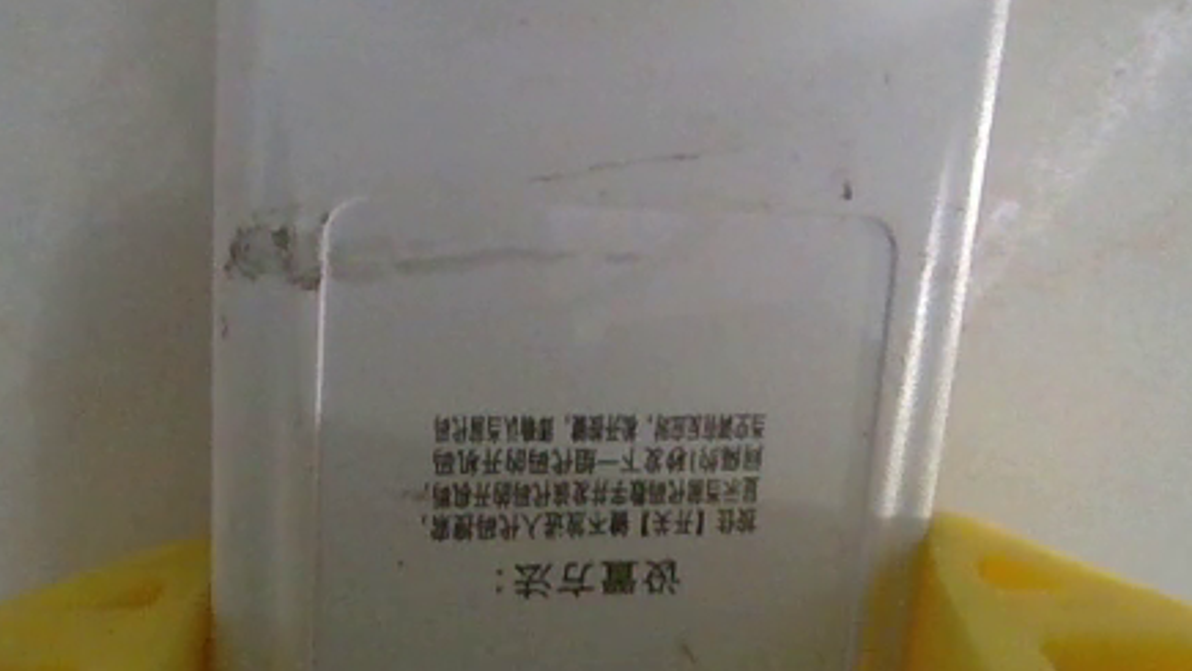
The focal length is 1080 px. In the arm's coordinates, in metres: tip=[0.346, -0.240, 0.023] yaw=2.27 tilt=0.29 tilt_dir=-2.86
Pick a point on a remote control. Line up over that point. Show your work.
Remote control: at (615, 160)
Going straight down, the gripper lands at: (565, 588)
Gap right in the picture: about 0.001 m
Gap up in the picture: about 0.041 m
Picture right, in the arm's axes = (cos(yaw), sin(yaw)) = (cos(2.27), sin(2.27)) = (-0.644, 0.765)
Picture up, in the arm's axes = (-sin(yaw), cos(yaw)) = (-0.765, -0.644)
Move = gap right * picture right + gap up * picture up = 0.001 * (-0.644, 0.765) + 0.041 * (-0.765, -0.644) = (-0.032, -0.026) m
New position = tip + move = (0.346, -0.240) + (-0.032, -0.026) = (0.314, -0.266) m
Distance to move = sqrt((-0.032)^2 + (-0.026)^2) = 0.041 m
Lined up already (within 0.02 m)? 0.041 >= 0.02, so no
